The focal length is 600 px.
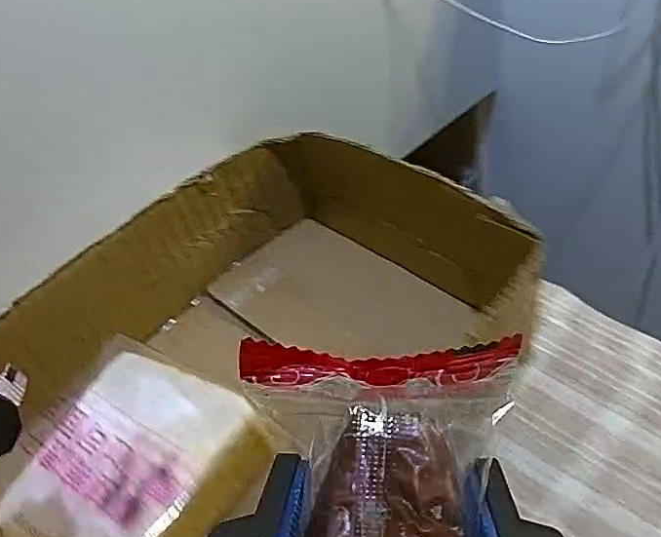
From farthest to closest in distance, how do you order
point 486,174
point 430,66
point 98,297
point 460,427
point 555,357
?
point 486,174, point 430,66, point 98,297, point 555,357, point 460,427

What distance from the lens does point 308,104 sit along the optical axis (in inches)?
19.41

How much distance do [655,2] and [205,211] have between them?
0.487m

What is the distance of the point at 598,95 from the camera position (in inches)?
23.85

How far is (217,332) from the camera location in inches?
11.85

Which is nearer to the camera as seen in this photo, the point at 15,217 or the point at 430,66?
the point at 15,217

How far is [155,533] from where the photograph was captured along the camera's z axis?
0.612 feet

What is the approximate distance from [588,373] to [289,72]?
0.329 m

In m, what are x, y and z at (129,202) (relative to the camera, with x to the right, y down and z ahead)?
(-0.140, -0.048, 0.401)

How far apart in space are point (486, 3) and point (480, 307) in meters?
0.473

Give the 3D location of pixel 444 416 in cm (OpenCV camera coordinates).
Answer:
(2.0, 2.6, 10.3)

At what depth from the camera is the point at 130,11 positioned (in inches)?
13.42

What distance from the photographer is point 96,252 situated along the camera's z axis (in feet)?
0.912

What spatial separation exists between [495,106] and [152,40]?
19.32 inches

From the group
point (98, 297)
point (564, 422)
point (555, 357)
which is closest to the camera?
point (564, 422)

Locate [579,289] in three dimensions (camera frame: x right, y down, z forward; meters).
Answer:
(0.347, 0.026, 0.790)

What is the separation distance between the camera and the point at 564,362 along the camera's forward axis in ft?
0.844

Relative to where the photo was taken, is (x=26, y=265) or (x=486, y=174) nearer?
(x=26, y=265)

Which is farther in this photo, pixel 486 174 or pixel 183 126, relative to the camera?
pixel 486 174

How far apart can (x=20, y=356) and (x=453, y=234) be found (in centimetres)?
21.5

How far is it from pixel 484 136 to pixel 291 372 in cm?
71.5

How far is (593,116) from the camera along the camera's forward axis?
62.9cm

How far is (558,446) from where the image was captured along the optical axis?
0.227 m
